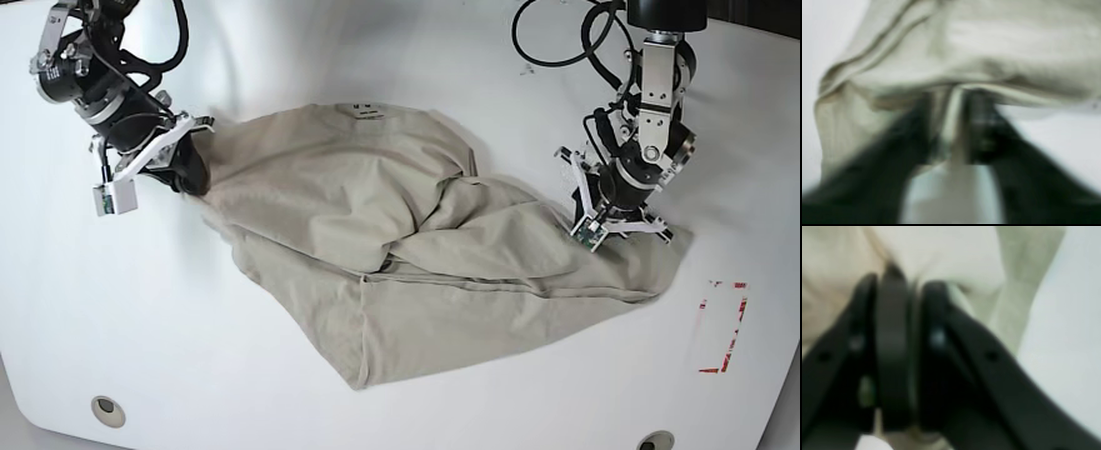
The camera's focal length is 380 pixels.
Straight-line distance, the spot at (885, 373) to the spot at (1073, 235)? Use cm. Tell me briefly. Answer: That's roughly 17.8cm.
How far are the spot at (979, 436) and the spot at (1061, 311) from each other? Use cm. Tell me briefly. Answer: The distance is about 16.2cm.
how far behind the spot at (992, 420), depth-wise, is the spot at (1073, 235)? Use cm. Tell me briefly. Answer: 15.7cm.
Taking depth into account, what's the distance between the spot at (851, 329) and the spot at (896, 350)? Use cm. Tell me briefly. Answer: I'd say 1.2cm.
What's the front-to-back distance from the spot at (979, 436) to the spot at (1061, 311), relative to the camera? Use cm. Tell me briefly. Answer: The spot at (1061, 311) sits 14.7cm further back.
What's the z-distance of the spot at (885, 373) from the camera? Use cm. Tell me briefly. Answer: It's 9.2cm away.
